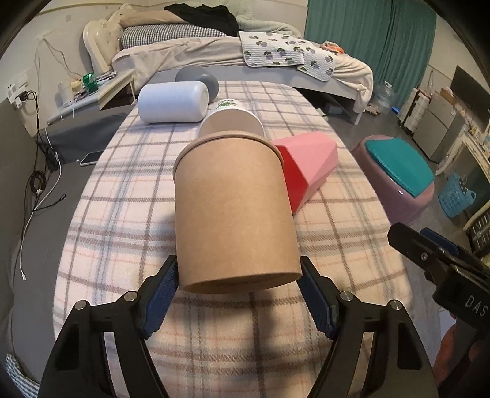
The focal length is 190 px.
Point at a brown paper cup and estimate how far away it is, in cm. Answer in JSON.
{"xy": [235, 234], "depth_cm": 8.4}
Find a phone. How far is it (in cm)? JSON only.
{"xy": [91, 159], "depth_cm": 50.5}
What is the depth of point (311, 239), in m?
0.167
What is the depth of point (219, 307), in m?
0.131
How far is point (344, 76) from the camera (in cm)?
96.4
